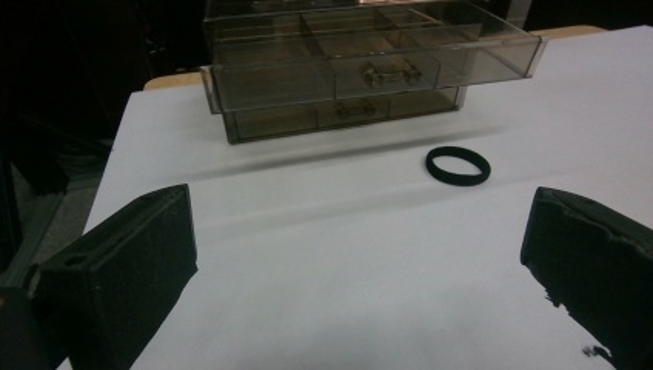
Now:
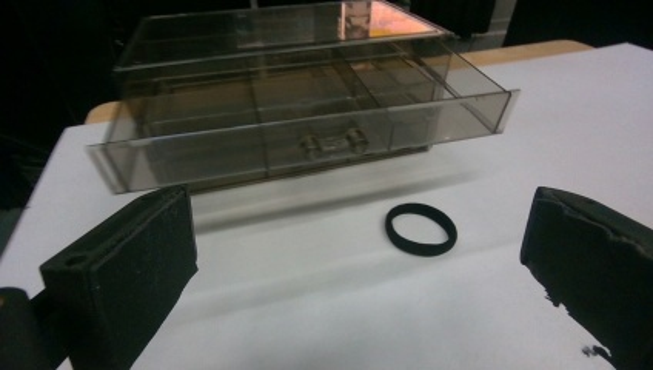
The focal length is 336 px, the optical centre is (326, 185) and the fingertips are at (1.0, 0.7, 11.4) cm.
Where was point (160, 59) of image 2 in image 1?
[238, 14]
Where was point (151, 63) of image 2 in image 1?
[233, 15]
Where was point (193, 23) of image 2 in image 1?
out of view
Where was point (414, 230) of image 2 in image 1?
[452, 166]
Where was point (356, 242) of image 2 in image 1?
[400, 176]
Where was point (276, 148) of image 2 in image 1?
[343, 81]
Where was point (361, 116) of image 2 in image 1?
[413, 54]
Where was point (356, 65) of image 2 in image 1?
[401, 25]
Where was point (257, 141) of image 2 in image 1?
[329, 74]
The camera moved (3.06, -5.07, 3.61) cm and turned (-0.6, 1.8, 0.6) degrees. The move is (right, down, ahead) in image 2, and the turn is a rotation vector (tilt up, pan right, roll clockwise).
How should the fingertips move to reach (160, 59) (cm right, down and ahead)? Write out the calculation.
Match in image 1: (238, 14)
Lens distortion: small
Without the rotation = (238, 14) rotated by (0.6, -1.8, -0.6) degrees = (224, 9)
Shift in x = 224 - 160 = 64 px
Pixels from centre = 224 - 326 = -102 px
Depth = (focal length * move right - pixels from centre * move ahead) / shift = (336 * 3.06 - (-102) * 3.61) / 64 = (1028.16 - (-368.22)) / 64 = 1396.38 / 64 = 21.8 cm
Right of the camera = (x - centre x) * depth / focal length = (160 - 326) * 21.8 / 336 = -10.8 cm
Down from the camera = (y - centre y) * depth / focal length = (59 - 185) * 21.8 / 336 = -8.2 cm
Offset = (right, down, depth) - fingertips = (-10.8, -8.2, 21.8) - (1.0, 0.7, 11.4) = (-11.8, -8.9, 10.4) cm
Between the fingers? no
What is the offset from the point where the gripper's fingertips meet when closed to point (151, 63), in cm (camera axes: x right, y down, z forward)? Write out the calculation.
Match in image 1: (233, 15)
Lens distortion: small
Without the rotation = (233, 15) rotated by (0.6, -1.8, -0.6) degrees = (219, 10)
Shift in x = 219 - 151 = 68 px
Pixels from centre = 219 - 326 = -107 px
Depth = (focal length * move right - pixels from centre * move ahead) / shift = (336 * 3.06 - (-107) * 3.61) / 68 = (1028.16 - (-386.27)) / 68 = 1414.43 / 68 = 20.8 cm
Right of the camera = (x - centre x) * depth / focal length = (151 - 326) * 20.8 / 336 = -10.8 cm
Down from the camera = (y - centre y) * depth / focal length = (63 - 185) * 20.8 / 336 = -7.6 cm
Offset = (right, down, depth) - fingertips = (-10.8, -7.6, 20.8) - (1.0, 0.7, 11.4) = (-11.8, -8.3, 9.4) cm
Between the fingers? no
